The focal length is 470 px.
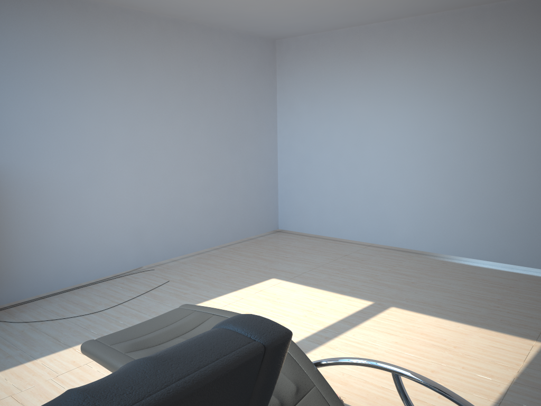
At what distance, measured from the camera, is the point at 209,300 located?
4488mm

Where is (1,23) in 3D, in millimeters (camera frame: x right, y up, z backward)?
(-2371, 1583, -4135)

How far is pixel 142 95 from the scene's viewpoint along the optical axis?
17.4ft

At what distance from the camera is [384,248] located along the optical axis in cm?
632

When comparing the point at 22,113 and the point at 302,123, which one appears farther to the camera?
the point at 302,123

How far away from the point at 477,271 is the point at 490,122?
169 centimetres

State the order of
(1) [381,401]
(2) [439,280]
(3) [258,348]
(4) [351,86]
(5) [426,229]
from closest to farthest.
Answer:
(3) [258,348] < (1) [381,401] < (2) [439,280] < (5) [426,229] < (4) [351,86]

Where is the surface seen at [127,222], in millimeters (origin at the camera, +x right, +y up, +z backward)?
(-1624, -224, -5303)

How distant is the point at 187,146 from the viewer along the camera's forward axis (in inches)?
232

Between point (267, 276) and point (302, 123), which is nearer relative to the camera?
point (267, 276)

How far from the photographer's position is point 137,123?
17.4 ft

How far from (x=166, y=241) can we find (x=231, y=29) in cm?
292

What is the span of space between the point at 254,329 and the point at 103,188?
4.57 m

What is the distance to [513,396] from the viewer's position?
281 centimetres

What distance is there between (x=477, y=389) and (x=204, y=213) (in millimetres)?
4081

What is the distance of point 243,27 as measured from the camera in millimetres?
6152

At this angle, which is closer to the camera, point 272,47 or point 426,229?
point 426,229

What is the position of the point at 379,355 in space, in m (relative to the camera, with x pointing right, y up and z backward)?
(0.78, -1.09, -3.35)

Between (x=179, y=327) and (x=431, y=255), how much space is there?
14.6 feet

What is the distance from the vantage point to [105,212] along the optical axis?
5.09 metres

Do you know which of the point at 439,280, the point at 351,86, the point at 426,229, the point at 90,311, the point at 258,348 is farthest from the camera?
the point at 351,86

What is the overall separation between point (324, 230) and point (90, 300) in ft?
11.6

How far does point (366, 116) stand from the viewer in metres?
6.26
